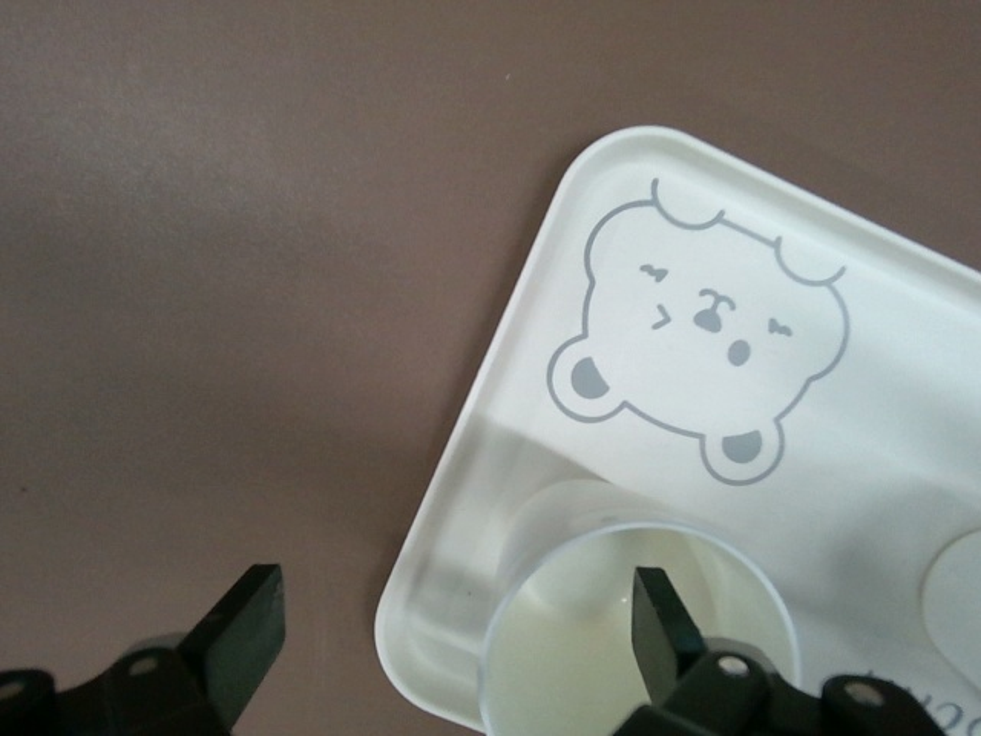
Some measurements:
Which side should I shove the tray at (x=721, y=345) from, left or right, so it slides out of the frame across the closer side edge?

left

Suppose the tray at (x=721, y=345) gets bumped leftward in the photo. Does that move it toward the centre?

yes

